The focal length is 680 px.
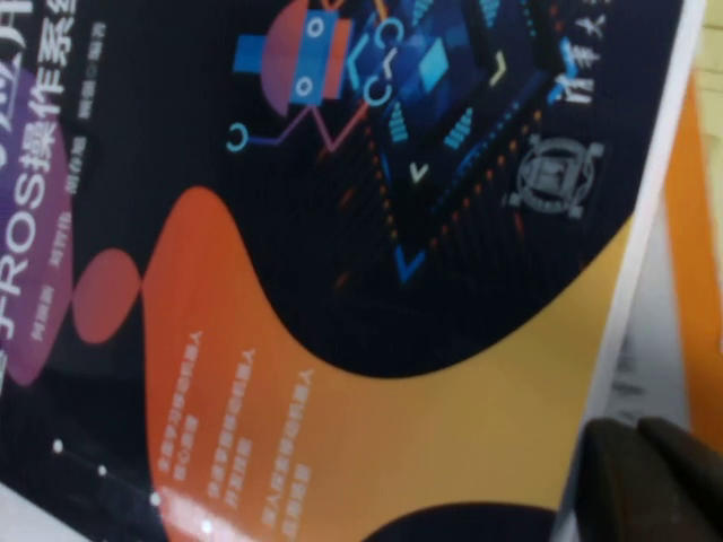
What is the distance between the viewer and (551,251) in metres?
0.120

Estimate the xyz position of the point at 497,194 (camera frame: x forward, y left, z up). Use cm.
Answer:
(12.4, -2.5, 1.7)

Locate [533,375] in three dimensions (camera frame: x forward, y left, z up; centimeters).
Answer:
(12.0, -3.0, -1.6)

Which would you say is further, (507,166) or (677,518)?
(507,166)

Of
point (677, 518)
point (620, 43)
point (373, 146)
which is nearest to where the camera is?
point (677, 518)

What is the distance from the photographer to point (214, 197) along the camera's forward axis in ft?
0.515

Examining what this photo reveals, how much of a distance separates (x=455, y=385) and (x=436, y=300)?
0.053ft

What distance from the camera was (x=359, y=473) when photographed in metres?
0.135

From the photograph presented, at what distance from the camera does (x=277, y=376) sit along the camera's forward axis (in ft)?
0.478

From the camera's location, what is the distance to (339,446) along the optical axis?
0.450ft

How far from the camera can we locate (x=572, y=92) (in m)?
0.119

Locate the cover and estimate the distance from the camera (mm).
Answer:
(339, 281), 140 mm

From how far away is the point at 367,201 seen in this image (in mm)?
137

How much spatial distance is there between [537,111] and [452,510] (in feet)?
0.241

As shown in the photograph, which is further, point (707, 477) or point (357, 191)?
point (357, 191)

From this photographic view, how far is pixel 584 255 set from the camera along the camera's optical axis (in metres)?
0.117

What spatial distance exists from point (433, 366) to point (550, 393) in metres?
0.022

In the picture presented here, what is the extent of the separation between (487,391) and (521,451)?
12 millimetres
